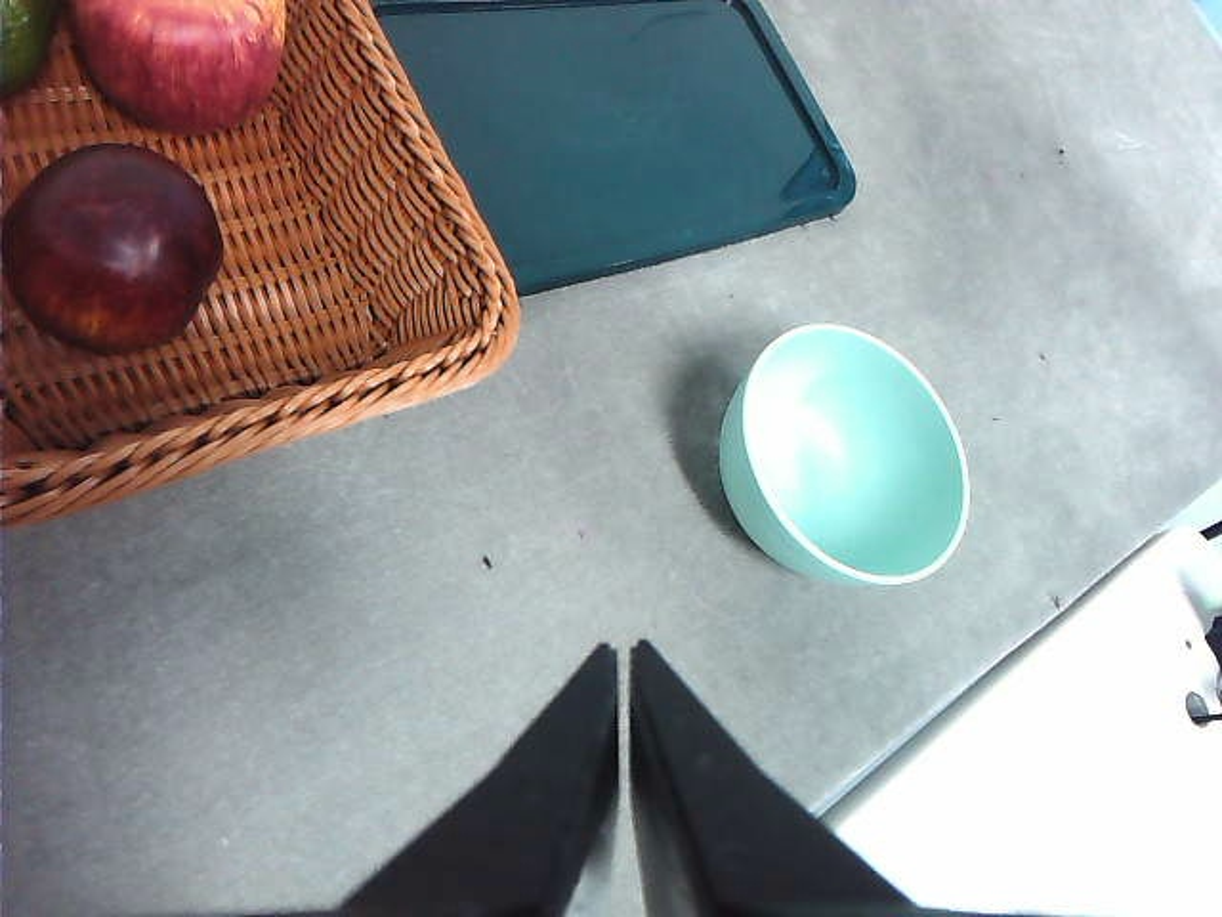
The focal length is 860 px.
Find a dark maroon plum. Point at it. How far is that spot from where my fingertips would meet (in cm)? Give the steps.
Where the fingertips would meet: at (632, 668), depth ≈ 12.3 cm
Dark maroon plum: at (113, 243), depth ≈ 25.6 cm
Forward = object depth − fingertip depth = 25.6 − 12.3 = 13.3 cm
Right of the fingertips ≈ -15.1 cm
Down from the fingertips ≈ -9.3 cm
Total distance = √(forward² + right² + down²) = √(13.3² + (-15.1)² + (-9.3)²) = 22.2 cm
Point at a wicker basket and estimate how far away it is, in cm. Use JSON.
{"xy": [363, 327], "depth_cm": 34.8}
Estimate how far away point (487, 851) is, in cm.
7.4
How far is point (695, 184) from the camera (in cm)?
46.2
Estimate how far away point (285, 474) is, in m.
0.321
